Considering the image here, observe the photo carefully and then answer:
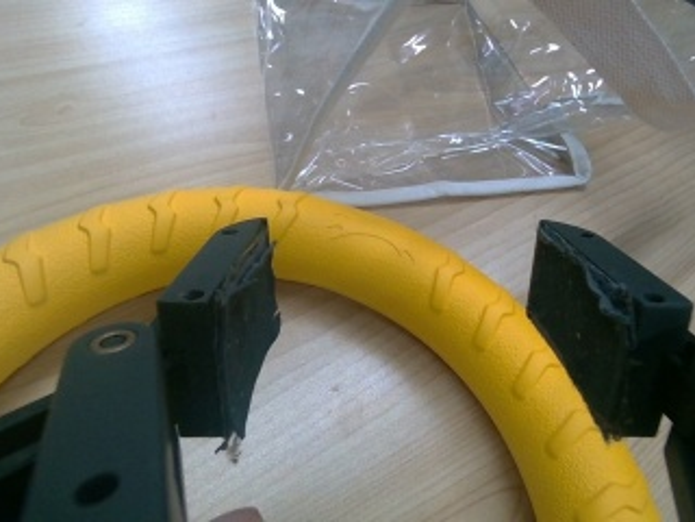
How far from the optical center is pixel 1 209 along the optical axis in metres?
0.236

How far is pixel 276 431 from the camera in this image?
0.191 metres

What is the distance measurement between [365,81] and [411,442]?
24.8 cm

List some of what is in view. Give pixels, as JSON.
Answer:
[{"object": "yellow ridged foam ring", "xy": [381, 266]}]

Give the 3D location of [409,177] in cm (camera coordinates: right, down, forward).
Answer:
(3.8, -5.1, 28.5)

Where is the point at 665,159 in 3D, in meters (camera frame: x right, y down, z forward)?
(0.237, -0.075, 0.336)

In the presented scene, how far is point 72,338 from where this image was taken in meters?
0.204

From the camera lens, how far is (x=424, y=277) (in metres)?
0.202

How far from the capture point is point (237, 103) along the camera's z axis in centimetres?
30.6

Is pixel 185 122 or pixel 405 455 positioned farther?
pixel 185 122

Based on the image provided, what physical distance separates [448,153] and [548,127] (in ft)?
0.283

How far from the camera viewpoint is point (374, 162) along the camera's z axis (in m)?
0.290

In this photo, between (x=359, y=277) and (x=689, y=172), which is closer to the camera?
(x=359, y=277)

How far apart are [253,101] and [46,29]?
0.147m

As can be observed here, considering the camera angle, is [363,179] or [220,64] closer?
[363,179]

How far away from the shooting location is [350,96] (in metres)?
0.324

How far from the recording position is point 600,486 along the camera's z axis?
0.154 meters

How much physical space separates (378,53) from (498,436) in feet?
0.943
